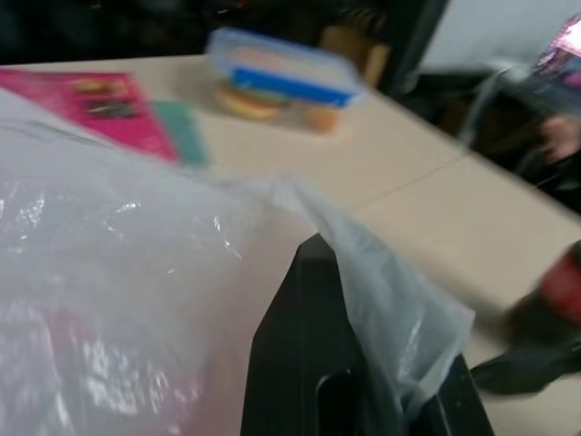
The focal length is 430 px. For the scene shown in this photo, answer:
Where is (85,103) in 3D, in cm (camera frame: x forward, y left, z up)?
(37.7, 18.2, 10.2)

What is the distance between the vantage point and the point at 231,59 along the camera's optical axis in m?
0.505

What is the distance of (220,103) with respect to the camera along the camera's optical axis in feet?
1.850

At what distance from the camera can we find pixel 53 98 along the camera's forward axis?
0.367 metres

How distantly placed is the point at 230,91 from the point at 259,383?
513mm

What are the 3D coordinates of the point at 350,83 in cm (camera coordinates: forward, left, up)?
(54.8, -7.7, 17.4)

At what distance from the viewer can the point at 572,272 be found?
0.306m

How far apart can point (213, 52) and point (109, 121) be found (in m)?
0.199

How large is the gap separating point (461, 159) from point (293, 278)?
2.158ft

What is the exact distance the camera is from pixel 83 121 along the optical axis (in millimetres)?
355

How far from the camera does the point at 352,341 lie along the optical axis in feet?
0.199

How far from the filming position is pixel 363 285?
0.230ft

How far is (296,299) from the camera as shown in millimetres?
68

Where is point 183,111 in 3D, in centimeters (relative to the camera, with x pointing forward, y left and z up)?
(46.5, 11.7, 11.6)

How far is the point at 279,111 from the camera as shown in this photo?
562 millimetres

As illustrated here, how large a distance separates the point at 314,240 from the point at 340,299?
0.055 ft
